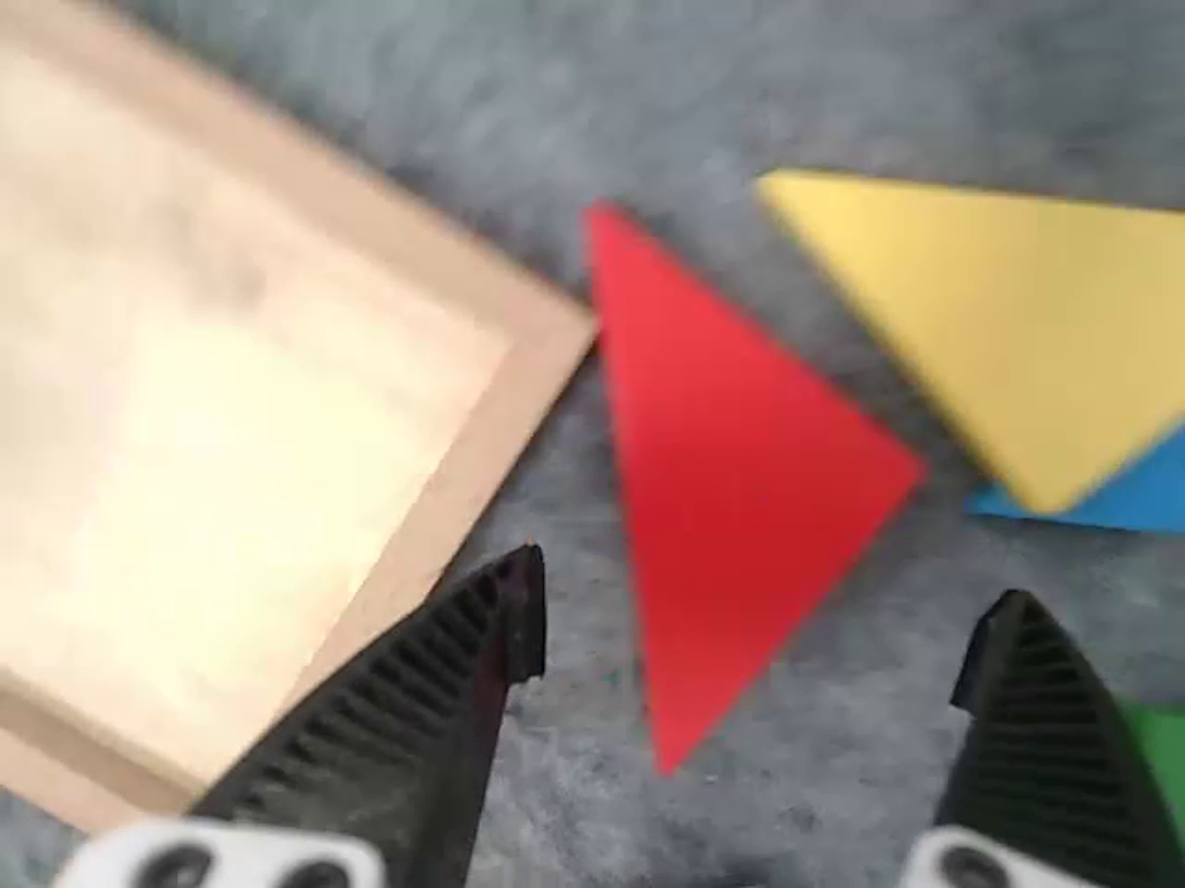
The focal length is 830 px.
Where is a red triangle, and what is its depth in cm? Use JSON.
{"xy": [760, 480], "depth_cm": 13.7}
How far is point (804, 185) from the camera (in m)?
0.133
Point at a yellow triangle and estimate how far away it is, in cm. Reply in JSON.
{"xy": [1034, 309], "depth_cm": 13.0}
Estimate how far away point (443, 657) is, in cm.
10.1
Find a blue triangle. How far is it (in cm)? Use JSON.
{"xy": [1141, 498], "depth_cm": 14.0}
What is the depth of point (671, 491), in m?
0.138
